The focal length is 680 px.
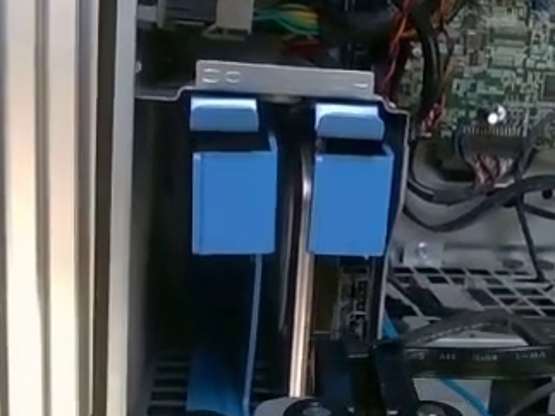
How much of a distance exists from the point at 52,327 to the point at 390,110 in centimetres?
23.3

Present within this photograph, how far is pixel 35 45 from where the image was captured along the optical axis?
31.0cm

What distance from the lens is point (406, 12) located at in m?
0.239

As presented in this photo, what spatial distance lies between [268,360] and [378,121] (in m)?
0.094

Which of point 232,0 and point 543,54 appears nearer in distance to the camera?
point 232,0

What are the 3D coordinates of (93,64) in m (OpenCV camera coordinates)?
(-0.085, -0.067, 0.315)

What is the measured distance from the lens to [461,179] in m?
0.320

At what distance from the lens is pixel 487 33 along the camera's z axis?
0.991 feet

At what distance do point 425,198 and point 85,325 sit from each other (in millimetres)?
177

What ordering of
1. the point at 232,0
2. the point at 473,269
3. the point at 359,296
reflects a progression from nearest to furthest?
the point at 359,296 < the point at 232,0 < the point at 473,269

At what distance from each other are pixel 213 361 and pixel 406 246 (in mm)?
120

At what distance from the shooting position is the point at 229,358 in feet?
0.842

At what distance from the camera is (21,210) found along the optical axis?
32.5cm

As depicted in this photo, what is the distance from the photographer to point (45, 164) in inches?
12.68

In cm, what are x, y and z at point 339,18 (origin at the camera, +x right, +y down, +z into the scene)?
(2.3, -7.0, 24.7)

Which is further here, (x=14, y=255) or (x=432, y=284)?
(x=14, y=255)

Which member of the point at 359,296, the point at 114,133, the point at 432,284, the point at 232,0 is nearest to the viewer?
the point at 114,133

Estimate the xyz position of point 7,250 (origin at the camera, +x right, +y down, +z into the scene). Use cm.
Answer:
(-12.8, 2.0, 32.8)

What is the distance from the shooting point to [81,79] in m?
0.316

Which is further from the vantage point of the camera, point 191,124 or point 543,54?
point 543,54

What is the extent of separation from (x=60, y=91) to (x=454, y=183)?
0.189 m

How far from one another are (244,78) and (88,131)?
177 mm

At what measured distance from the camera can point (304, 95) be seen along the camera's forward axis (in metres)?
0.166
